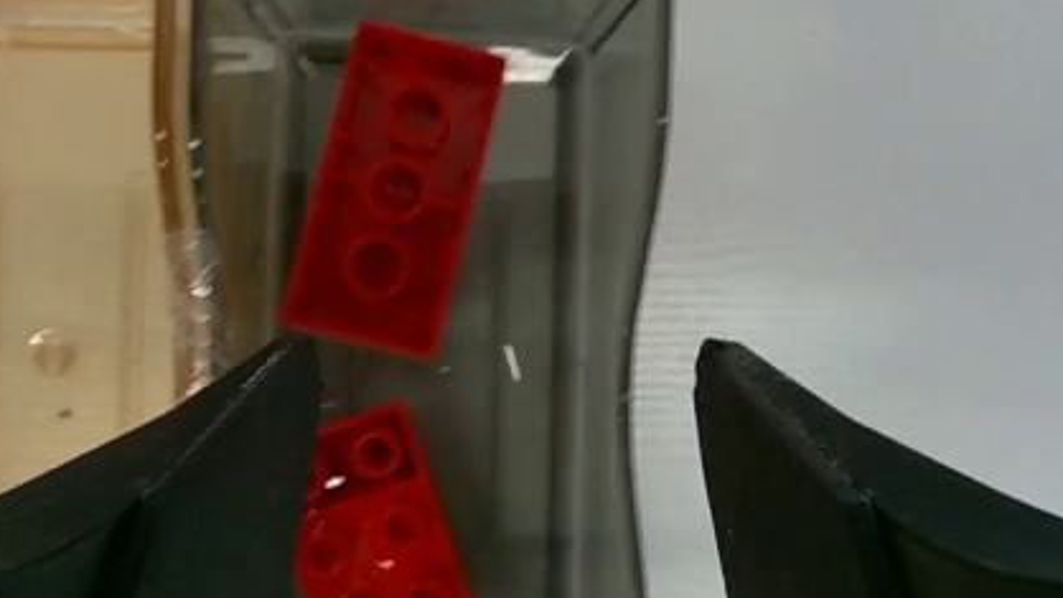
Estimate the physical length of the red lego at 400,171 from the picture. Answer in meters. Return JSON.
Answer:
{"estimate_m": 0.063}
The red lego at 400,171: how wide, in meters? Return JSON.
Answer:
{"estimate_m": 0.032}
